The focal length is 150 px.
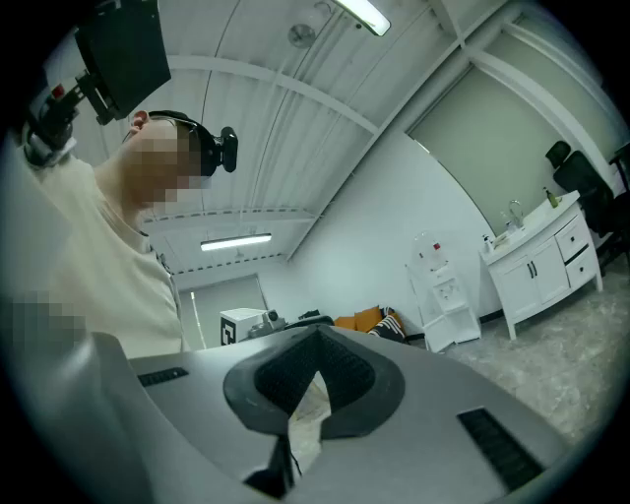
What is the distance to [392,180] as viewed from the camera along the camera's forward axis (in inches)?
71.17

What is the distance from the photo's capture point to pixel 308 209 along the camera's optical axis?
2958mm

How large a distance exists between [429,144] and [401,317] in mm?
2446

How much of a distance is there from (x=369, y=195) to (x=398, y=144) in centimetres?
84.3

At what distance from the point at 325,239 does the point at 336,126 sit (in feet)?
6.64

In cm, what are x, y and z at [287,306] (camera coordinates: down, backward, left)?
(137.5, -362.5, 78.0)

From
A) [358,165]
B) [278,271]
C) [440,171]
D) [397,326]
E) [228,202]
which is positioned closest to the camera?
[440,171]

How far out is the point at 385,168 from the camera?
1847 mm

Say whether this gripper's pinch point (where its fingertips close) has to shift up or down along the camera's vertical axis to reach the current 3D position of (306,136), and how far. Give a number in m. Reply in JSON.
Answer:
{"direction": "up", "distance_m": 1.501}

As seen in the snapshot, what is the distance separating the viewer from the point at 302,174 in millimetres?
2122

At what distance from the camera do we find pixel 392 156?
172.2 cm

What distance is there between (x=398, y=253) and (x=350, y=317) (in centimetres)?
136.0

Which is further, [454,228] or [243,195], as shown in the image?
[243,195]

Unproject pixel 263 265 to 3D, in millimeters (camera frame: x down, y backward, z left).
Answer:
(348, -3974, 1533)

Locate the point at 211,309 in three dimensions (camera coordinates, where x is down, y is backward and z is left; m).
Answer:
(1.319, -2.889, 2.490)

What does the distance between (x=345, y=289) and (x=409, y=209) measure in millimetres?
1812

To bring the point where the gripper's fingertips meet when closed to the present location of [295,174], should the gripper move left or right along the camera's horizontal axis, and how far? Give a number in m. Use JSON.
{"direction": "left", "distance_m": 0.333}

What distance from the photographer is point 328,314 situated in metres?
3.31

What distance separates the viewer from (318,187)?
2.50 m

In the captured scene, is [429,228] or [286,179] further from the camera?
[286,179]

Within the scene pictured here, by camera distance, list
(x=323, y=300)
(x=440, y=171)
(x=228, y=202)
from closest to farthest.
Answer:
1. (x=440, y=171)
2. (x=228, y=202)
3. (x=323, y=300)

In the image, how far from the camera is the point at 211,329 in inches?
105.42

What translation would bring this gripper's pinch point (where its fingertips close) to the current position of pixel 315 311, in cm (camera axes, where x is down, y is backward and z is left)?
(132.9, -324.5, 6.4)

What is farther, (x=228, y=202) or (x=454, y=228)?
(x=228, y=202)

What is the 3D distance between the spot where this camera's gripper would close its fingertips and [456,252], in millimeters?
1979

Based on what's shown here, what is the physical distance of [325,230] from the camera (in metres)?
3.03

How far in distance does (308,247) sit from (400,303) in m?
2.33
